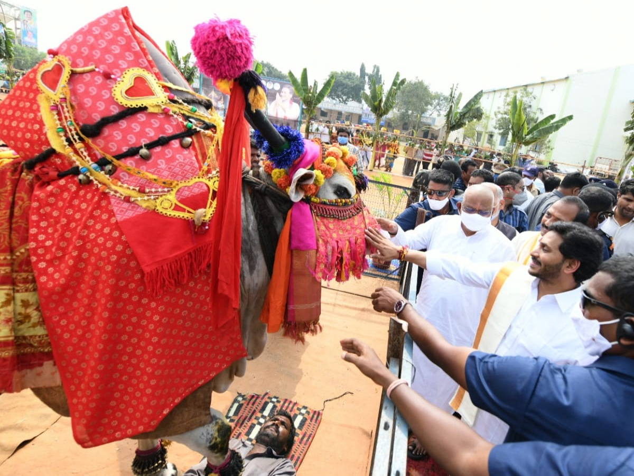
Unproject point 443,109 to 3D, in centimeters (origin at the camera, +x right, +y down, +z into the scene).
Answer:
(2371, -2420, 6825)

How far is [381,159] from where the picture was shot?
27.8 meters

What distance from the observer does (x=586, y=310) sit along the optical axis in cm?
161

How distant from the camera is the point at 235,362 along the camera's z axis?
2.42 m

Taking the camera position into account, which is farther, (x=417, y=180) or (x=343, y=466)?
(x=417, y=180)

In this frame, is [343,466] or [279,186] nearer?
[279,186]

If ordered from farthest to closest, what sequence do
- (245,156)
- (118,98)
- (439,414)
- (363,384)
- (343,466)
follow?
(363,384), (343,466), (245,156), (118,98), (439,414)

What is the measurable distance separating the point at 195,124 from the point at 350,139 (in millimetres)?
18488

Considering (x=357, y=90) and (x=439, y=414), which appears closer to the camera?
(x=439, y=414)

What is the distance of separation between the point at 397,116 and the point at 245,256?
204ft

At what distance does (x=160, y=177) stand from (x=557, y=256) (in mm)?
2389

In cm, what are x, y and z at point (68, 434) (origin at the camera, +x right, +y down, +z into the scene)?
(-240, 190, 351)

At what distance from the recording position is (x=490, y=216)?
10.9 feet

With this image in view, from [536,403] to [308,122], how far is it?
2358 cm

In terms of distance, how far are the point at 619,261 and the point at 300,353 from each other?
4.25m

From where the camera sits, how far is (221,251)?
1.86 m

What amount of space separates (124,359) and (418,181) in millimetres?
6692

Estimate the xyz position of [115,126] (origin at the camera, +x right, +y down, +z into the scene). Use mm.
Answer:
(-1066, -593, 1924)

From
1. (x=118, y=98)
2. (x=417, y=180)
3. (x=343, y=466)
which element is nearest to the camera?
(x=118, y=98)

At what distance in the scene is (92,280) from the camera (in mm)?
1830

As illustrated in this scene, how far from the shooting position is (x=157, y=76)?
6.82 feet

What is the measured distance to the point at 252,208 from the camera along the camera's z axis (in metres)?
2.34

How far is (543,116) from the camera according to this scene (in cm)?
4275
